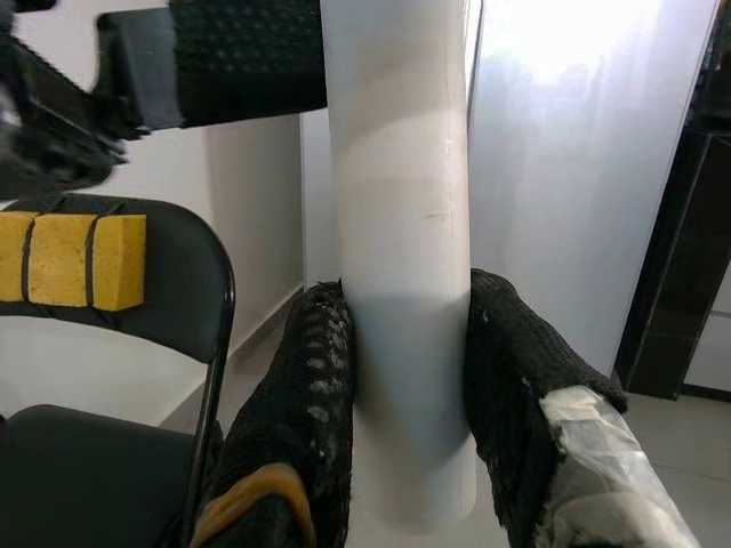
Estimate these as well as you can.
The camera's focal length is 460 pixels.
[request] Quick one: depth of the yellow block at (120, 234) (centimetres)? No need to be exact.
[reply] 57
